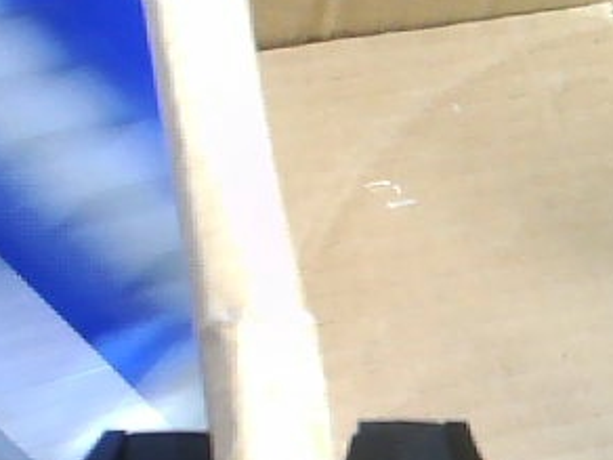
**Which is farther from the spot the photo was taken from, point (536, 80) or point (217, 131)? Tell me briefly.**
Point (536, 80), I'd say.

**Which is closer to where the photo was taken from, point (217, 412) or point (444, 162)? Tell me briefly.**
The closer one is point (217, 412).

**depth from camera for point (118, 253)
Roughly is fine. Tell me briefly.**
It's about 0.35 meters away.

**Is the separation between point (588, 330) and the camera under 0.7 meters?**
yes

**I want to know how far point (103, 246) is from the camera. Roughly is fine. Tell me briefly.**
That's 0.35 meters.

**How distant is point (588, 330) from point (118, 253)? Roughly is fine. Tell me briefly.**
Straight line: 0.16 meters.

